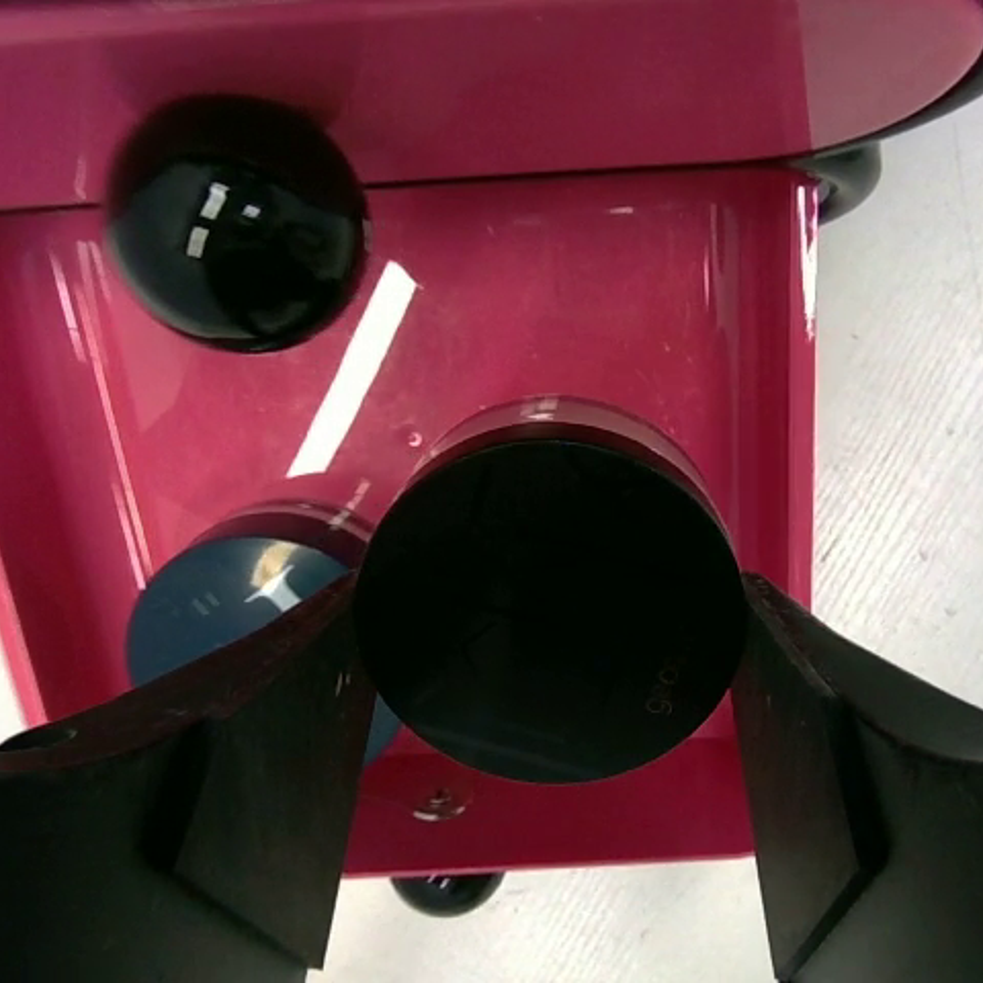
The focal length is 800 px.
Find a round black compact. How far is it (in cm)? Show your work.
Position in the image: (547, 617)
Edge pixels: (406, 486), (711, 710)
Apparent span = √((711 - 406)² + (710 - 486)²) = 378 px
Real span ≈ 6.0 cm
Distance = focal length × real span / apparent span = 800 × 6.0 / 378 = 12.7 cm
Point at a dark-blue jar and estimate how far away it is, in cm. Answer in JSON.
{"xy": [211, 617], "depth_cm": 17.2}
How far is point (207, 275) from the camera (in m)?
0.088
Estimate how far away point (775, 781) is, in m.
0.108
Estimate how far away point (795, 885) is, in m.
0.098
